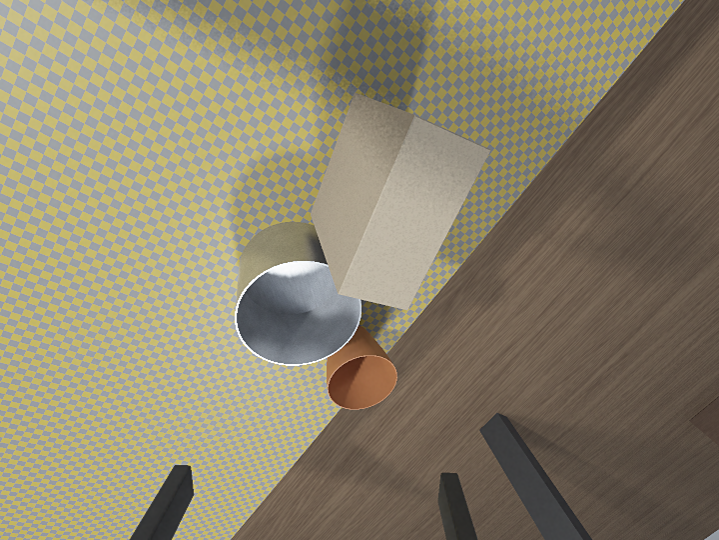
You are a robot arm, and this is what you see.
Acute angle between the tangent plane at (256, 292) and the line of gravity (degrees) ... 90
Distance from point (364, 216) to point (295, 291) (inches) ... 8.9
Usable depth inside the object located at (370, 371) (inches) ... 3.0
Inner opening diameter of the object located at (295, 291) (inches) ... 4.9
